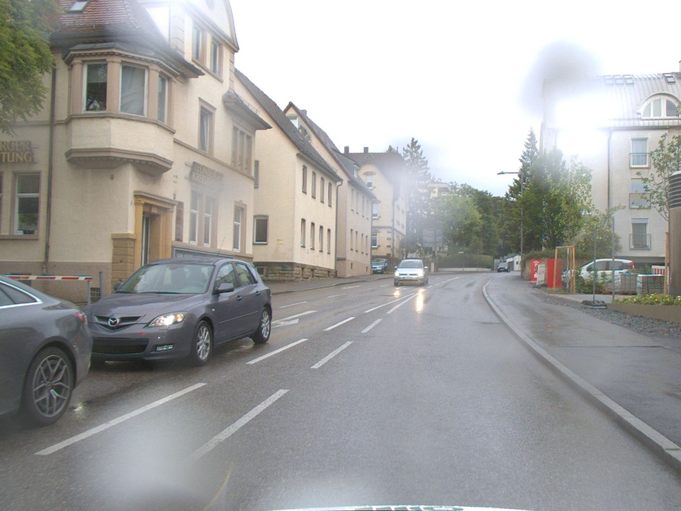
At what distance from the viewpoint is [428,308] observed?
20.5m

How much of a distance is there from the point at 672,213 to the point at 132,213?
51.9 feet

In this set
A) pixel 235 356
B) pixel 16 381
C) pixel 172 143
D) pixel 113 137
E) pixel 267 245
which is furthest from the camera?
pixel 267 245

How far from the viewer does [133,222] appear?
22.2m

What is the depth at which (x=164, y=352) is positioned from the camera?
9015mm

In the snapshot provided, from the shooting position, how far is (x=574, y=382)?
27.5ft

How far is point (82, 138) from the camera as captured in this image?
858 inches

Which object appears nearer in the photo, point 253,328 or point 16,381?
point 16,381

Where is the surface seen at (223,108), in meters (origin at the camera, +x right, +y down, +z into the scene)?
(-4.89, -5.86, 29.02)

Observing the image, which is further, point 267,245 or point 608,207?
point 608,207

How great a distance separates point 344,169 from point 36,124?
103ft

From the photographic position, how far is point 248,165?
32379 mm

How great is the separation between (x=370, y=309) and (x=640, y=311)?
23.5 ft

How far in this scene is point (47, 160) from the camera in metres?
22.7

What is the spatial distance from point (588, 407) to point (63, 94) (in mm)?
20490

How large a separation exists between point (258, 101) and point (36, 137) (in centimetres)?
1861

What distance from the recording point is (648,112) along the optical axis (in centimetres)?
4936

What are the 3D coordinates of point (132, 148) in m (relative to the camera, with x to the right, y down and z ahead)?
(-6.53, -3.20, 21.90)

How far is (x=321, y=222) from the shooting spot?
44.9m

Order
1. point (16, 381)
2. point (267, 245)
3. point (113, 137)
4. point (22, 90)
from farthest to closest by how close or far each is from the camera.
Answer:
point (267, 245) → point (113, 137) → point (22, 90) → point (16, 381)

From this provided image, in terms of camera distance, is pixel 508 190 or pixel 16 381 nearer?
pixel 16 381

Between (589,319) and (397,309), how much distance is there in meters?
5.43

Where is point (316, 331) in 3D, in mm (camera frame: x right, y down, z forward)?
(-494, 1459, 13993)
